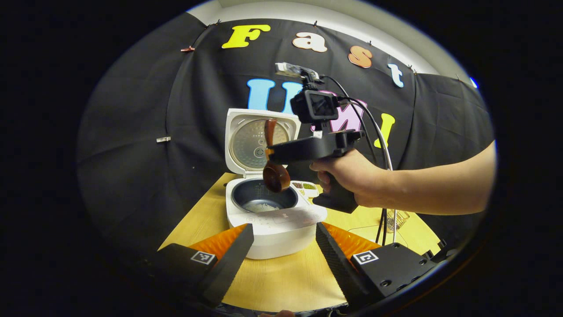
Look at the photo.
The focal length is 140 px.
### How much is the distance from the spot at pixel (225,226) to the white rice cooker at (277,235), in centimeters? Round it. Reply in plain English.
Estimated: 26 cm.

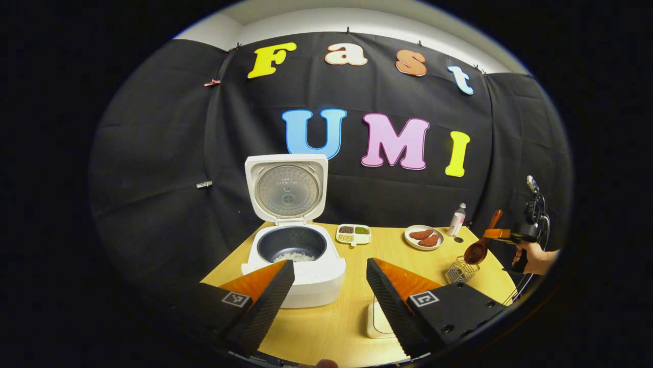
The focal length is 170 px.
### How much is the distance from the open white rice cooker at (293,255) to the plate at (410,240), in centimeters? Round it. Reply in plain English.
Estimated: 50 cm.

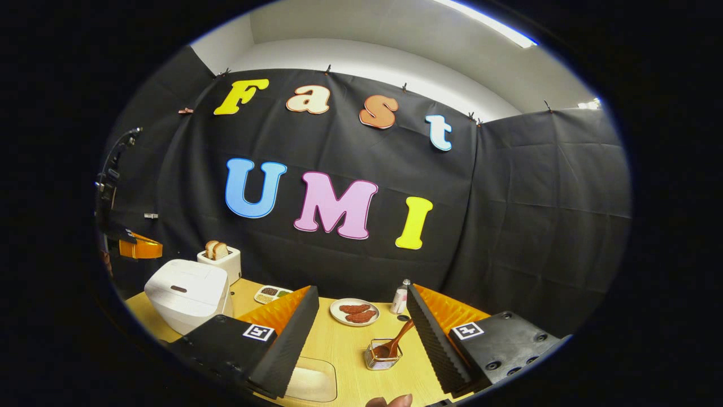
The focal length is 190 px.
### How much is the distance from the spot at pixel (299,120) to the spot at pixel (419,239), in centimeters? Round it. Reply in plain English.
Estimated: 98 cm.

